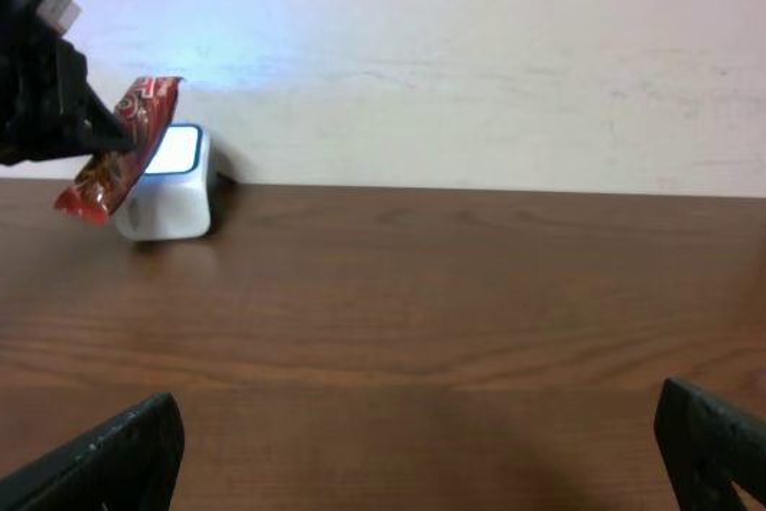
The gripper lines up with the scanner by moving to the left.
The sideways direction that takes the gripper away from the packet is right.
